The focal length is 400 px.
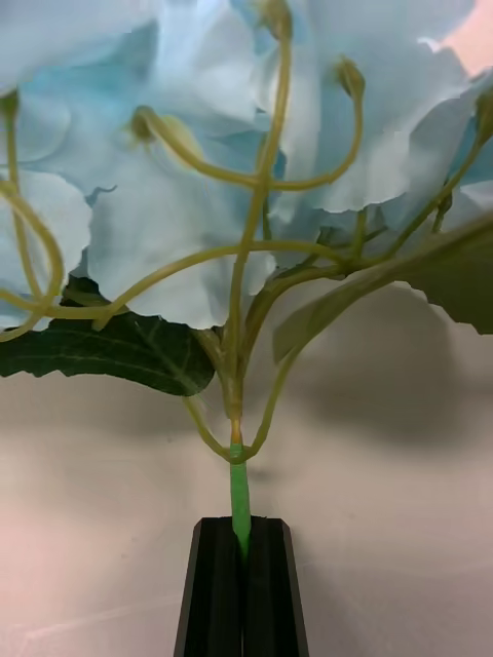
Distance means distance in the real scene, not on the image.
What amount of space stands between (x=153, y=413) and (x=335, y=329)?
2.26 inches

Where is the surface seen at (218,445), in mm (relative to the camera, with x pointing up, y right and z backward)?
(-31, -7, -109)

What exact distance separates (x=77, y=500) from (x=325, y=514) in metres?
0.068

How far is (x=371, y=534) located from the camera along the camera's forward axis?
10.5cm

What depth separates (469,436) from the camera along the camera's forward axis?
0.358 ft

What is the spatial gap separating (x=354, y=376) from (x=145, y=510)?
69 mm

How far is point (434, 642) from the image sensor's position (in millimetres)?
99

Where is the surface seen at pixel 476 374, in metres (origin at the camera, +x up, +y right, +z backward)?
(-0.013, 0.065, -0.112)

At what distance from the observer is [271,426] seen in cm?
11.2

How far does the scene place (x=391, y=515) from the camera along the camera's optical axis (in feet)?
0.347

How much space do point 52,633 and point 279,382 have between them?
8.8cm

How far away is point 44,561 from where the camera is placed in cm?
10.7

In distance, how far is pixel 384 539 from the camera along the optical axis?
4.12 inches

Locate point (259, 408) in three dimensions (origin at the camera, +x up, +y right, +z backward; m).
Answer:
(-0.022, 0.004, -0.113)

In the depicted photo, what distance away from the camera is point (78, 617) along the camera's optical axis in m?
0.104

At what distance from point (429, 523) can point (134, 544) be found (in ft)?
0.258

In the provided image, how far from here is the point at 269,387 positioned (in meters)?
0.114

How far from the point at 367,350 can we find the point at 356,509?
43 mm
